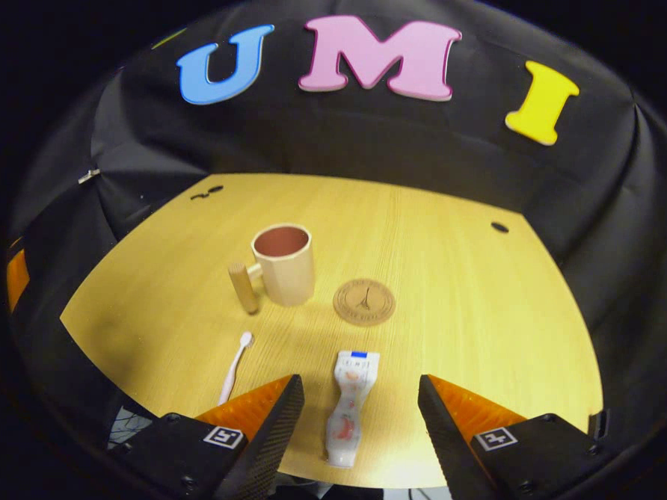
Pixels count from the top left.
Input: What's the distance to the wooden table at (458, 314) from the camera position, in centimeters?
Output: 32.9
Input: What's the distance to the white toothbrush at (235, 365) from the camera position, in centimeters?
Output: 24.7
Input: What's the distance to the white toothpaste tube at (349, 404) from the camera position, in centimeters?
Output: 20.7
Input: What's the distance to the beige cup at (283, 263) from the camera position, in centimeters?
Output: 26.6
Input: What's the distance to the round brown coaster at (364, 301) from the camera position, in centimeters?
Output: 34.1
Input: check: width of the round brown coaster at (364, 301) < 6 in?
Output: Yes
